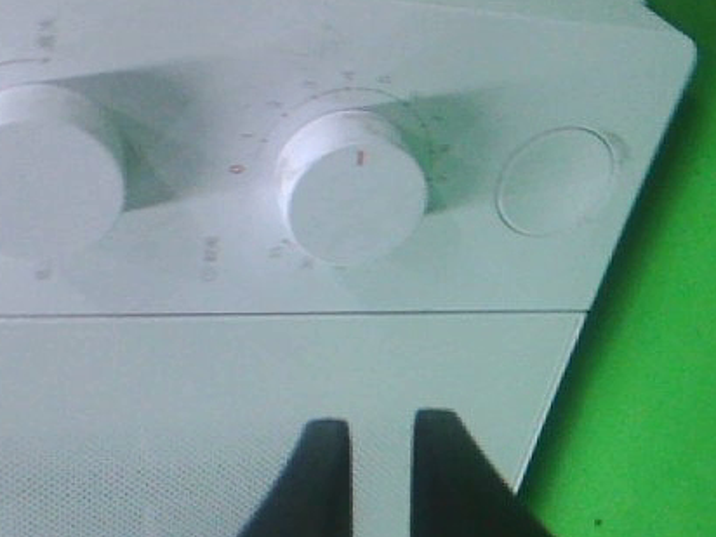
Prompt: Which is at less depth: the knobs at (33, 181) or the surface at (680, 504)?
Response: the knobs at (33, 181)

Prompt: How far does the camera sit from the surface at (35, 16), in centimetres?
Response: 18.6 cm

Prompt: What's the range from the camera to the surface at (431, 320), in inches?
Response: 10.2 in

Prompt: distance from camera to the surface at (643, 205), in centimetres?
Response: 27.1 cm

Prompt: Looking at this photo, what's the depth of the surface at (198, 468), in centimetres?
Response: 27.4 cm

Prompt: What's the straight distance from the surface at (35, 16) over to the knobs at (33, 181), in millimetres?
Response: 35 mm

